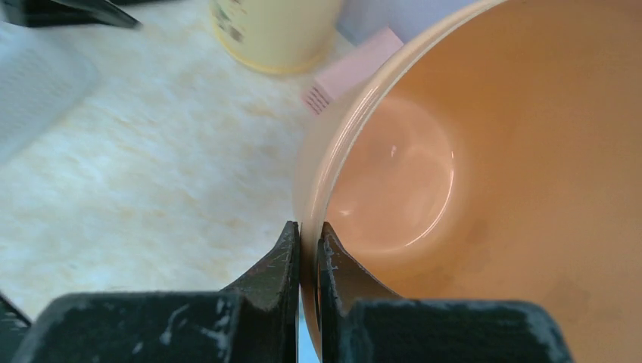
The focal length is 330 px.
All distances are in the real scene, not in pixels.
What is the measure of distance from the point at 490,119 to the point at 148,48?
58.4cm

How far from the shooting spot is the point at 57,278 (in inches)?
18.05

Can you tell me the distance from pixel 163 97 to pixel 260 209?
25.5cm

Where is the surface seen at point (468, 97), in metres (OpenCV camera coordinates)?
(0.093, -0.055, 0.205)

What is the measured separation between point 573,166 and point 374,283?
0.193 meters

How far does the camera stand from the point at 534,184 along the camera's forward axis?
215mm

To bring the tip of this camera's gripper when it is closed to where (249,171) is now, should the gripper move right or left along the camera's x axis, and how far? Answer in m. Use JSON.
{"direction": "left", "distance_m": 0.119}

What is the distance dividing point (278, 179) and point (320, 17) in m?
0.271

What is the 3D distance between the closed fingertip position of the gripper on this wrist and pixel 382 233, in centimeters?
9.6

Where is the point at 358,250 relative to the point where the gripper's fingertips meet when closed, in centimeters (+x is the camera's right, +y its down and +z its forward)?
(2.9, 2.5, 7.5)

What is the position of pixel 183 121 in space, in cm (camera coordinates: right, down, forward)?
(-23.5, -10.6, 55.6)

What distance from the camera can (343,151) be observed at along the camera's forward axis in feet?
0.388

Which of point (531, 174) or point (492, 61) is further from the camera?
point (531, 174)

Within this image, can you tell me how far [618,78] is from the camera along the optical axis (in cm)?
17.1

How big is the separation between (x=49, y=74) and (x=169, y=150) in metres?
0.193

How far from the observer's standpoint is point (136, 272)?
484mm

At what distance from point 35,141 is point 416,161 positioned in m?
0.571

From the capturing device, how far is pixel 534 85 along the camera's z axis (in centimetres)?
19.1

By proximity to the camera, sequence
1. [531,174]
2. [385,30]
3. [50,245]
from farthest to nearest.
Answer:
[385,30] > [50,245] > [531,174]

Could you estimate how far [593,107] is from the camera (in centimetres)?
18.5

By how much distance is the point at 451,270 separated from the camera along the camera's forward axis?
0.229 meters

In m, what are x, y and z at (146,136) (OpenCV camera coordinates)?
(-0.288, -0.078, 0.536)

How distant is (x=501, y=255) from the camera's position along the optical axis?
0.223 m

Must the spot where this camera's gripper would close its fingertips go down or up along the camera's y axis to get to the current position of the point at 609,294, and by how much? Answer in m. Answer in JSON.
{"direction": "down", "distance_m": 0.045}

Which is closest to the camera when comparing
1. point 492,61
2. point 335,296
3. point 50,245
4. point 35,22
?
point 335,296

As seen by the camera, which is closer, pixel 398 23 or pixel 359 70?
pixel 359 70

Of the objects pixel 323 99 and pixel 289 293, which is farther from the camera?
pixel 323 99
